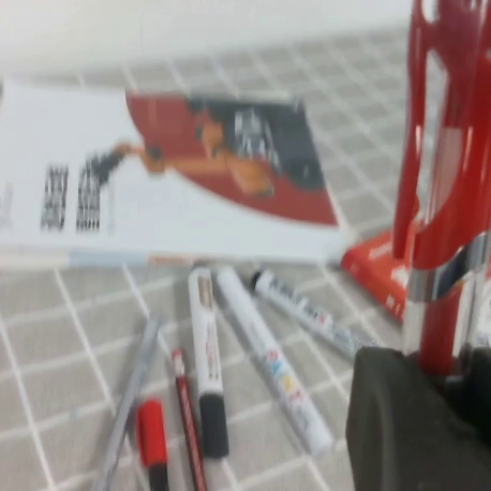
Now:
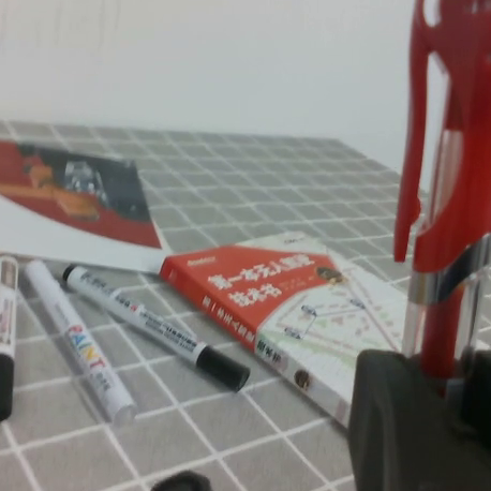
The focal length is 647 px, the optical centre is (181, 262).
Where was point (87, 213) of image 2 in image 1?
[262, 187]
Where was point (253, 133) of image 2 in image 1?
hidden
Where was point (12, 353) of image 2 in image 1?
[221, 387]
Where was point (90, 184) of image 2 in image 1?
[261, 144]
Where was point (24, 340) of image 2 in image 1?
[226, 362]
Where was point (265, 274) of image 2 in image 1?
hidden
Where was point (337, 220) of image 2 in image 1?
out of view
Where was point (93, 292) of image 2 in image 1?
[281, 301]
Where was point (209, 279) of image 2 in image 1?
[392, 274]
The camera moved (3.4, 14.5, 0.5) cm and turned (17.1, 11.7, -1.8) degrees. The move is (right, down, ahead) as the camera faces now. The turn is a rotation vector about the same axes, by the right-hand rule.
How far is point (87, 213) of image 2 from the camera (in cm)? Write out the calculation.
In image 1: (262, 187)
Lens distortion: small
Corrected for the turn = (262, 187) rotated by (-17.1, -11.7, 1.8) degrees = (128, 383)
Shift in y = 383 - 213 = 170 px
Pixels from centre = 383 - 262 = 121 px
Depth = (focal length · move down - pixels from centre · move ahead) / shift = (647 · 14.5 - 121 · 0.5) / 170 = (9381.5 - 60.5) / 170 = 9321 / 170 = 54.8 cm
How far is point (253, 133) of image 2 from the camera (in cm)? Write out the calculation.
In image 1: hidden, so can't triangulate
Depth ≈ 88.5 cm
